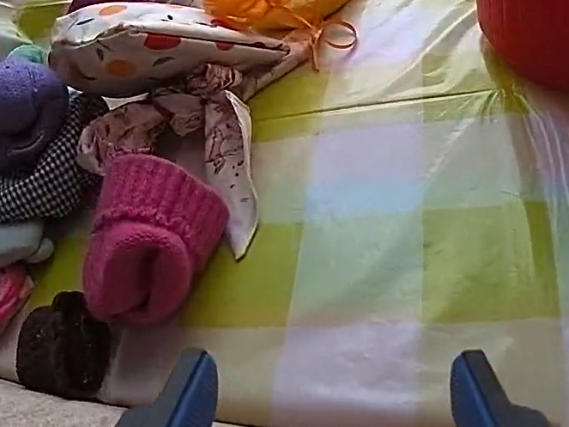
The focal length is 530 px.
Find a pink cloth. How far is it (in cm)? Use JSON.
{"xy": [157, 223], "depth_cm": 21.5}
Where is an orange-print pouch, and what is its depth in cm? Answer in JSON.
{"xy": [124, 49], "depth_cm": 24.9}
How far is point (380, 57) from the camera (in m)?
0.310
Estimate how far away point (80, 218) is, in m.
0.301
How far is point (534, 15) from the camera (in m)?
0.226
